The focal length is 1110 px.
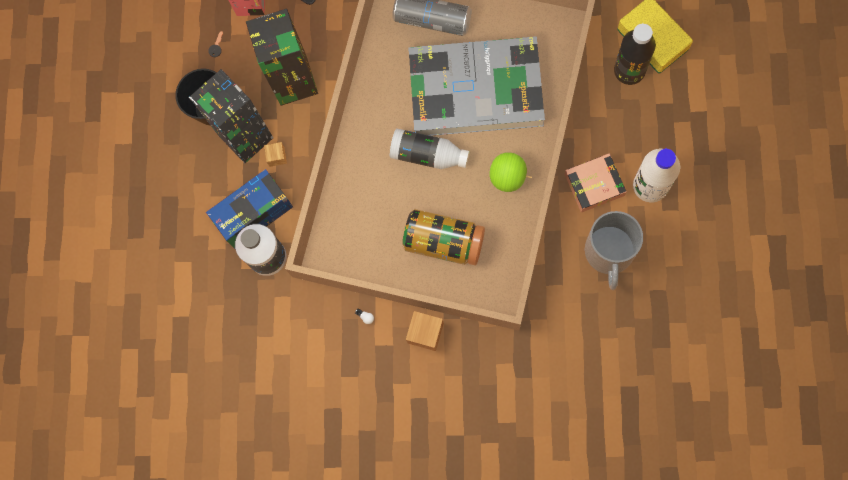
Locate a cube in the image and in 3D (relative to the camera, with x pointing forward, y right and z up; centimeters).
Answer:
(275, 154), at (193.1, -25.9, 14.9)

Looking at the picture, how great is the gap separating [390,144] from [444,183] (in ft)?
0.39

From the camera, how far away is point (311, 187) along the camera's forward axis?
186.9cm

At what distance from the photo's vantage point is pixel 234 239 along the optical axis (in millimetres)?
1883

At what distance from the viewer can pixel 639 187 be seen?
6.136ft

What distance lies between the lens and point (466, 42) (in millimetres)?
1951

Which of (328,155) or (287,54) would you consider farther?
(328,155)

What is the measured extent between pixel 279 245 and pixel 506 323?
0.40 m

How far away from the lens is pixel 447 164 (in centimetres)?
190.2

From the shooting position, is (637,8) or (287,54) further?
(637,8)

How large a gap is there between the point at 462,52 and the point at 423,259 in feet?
1.22

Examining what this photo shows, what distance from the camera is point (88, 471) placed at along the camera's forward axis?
1.86m

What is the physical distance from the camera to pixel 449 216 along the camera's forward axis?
191.9 cm

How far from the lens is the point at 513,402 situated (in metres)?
1.85

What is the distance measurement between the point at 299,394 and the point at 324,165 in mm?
394

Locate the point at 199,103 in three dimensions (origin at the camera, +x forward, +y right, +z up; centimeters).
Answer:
(177.4, -35.9, 21.8)

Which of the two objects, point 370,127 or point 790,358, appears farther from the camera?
point 370,127

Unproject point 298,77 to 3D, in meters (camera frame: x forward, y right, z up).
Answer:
(1.886, -0.214, 0.277)
